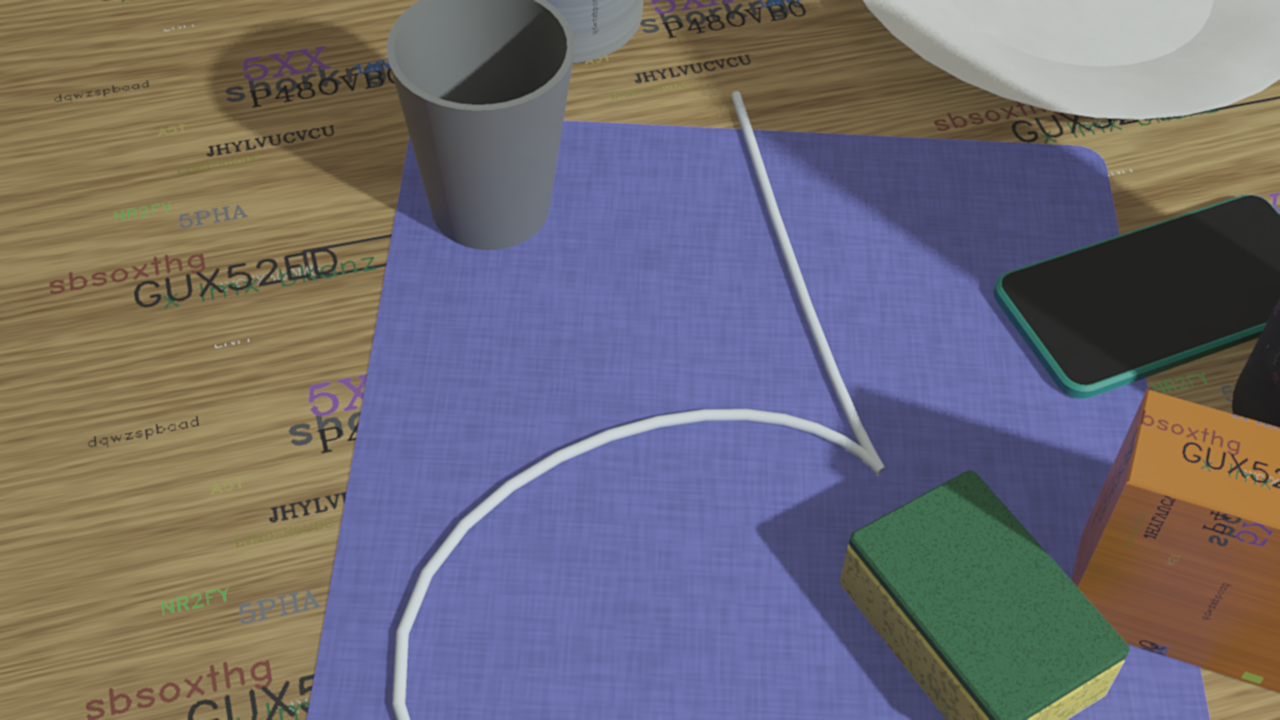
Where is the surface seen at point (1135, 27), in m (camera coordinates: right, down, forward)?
(0.244, -0.164, 0.820)

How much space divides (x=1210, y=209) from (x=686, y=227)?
23.3 centimetres

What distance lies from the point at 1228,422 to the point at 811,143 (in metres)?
0.269

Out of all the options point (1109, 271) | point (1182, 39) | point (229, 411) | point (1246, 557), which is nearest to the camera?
point (1246, 557)

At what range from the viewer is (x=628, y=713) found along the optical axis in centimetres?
59.0

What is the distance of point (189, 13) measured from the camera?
2.664 ft

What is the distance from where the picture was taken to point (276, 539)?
24.83 inches

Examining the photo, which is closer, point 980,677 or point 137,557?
point 980,677

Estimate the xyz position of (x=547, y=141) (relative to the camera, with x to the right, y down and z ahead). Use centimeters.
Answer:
(-3.8, -8.9, 67.9)

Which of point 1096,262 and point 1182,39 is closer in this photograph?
point 1096,262

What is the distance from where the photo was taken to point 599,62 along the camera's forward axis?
0.799 m

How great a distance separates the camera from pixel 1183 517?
1.794 feet

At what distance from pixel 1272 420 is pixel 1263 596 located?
10.7 centimetres

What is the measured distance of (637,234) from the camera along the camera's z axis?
73.1cm

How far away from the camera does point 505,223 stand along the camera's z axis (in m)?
0.708

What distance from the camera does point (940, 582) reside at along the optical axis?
58.7 cm

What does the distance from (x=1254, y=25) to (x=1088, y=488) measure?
293 millimetres
